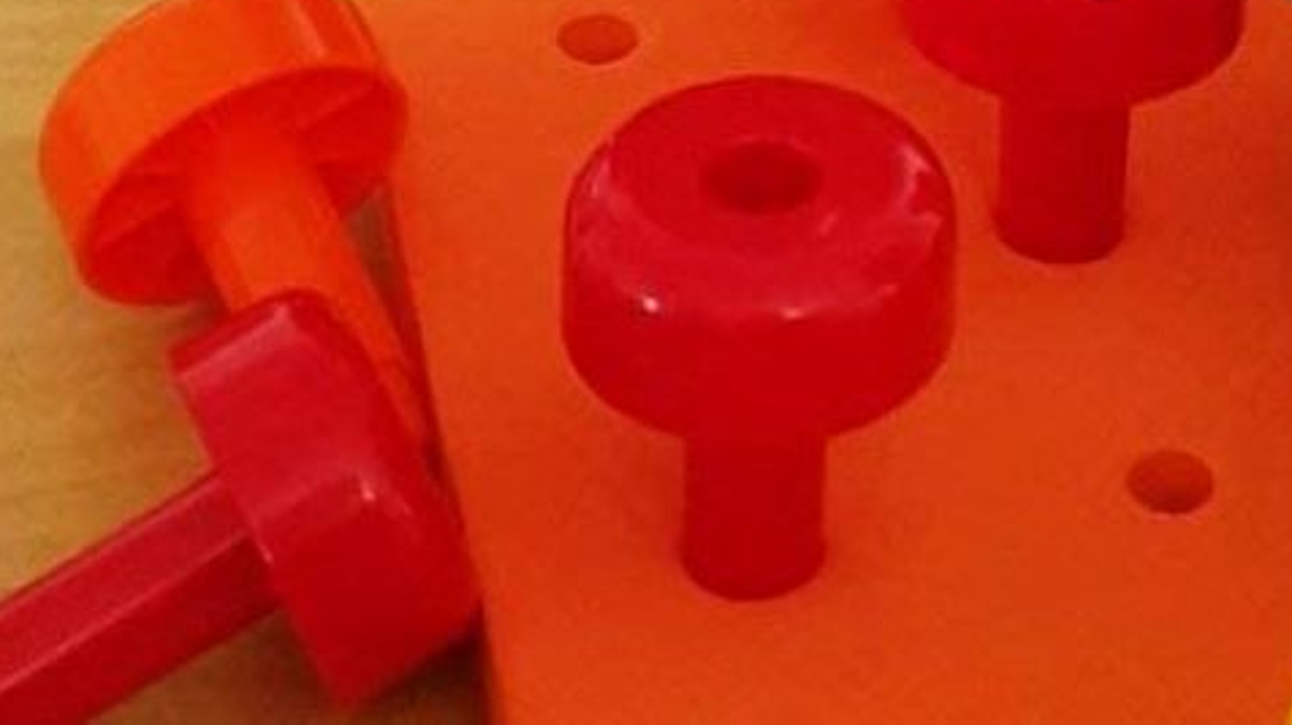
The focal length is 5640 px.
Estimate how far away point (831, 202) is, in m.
0.480
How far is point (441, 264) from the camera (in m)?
0.530
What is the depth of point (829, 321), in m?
0.468
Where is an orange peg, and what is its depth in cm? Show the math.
Pixel: (234, 158)
Edge pixels: (120, 28), (424, 435)
Apparent size = sqrt((424 - 120)**2 + (435 - 28)**2) = 508 px
Real size ~ 4.7 cm
Distance from the camera = focal length * real size / apparent size = 5640 * 4.7 / 508 = 52.2 cm
